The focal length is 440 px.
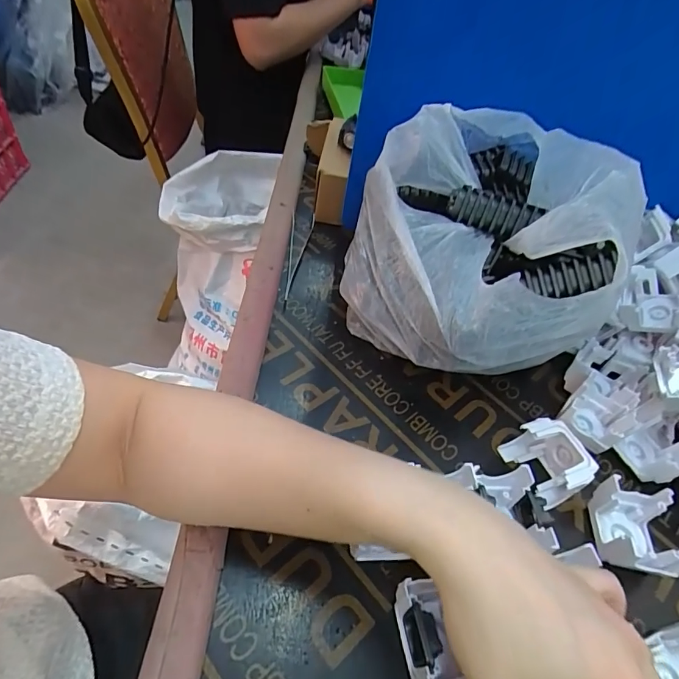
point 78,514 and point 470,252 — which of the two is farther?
point 78,514

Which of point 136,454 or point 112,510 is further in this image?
point 112,510

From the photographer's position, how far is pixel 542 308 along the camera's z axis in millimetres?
274

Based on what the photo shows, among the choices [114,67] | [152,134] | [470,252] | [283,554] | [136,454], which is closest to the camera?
[136,454]

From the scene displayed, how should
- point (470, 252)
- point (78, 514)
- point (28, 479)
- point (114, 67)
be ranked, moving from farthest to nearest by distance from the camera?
point (114, 67) > point (78, 514) > point (470, 252) > point (28, 479)

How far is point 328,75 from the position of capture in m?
0.761

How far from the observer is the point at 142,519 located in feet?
1.399

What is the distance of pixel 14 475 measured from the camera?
0.223 meters

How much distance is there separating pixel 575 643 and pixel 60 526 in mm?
418

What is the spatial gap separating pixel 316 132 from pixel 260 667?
22.71 inches

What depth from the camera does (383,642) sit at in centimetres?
26.5

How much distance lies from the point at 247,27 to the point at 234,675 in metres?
0.929

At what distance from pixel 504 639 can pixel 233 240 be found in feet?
2.524

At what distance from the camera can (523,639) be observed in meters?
0.173

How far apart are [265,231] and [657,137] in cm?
63.4

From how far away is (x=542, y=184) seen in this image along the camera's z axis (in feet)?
1.245

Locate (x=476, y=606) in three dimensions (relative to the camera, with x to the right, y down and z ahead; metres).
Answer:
(0.057, 0.111, 0.181)

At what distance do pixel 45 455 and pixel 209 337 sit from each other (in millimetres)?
713

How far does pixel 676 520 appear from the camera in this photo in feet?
1.119

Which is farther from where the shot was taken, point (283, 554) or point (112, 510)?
point (112, 510)

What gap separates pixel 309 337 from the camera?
16.25 inches

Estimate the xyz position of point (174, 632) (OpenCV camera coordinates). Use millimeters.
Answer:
(-93, 165, 245)

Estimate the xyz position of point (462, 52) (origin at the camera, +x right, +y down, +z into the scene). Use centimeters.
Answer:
(14.0, -32.8, 49.7)
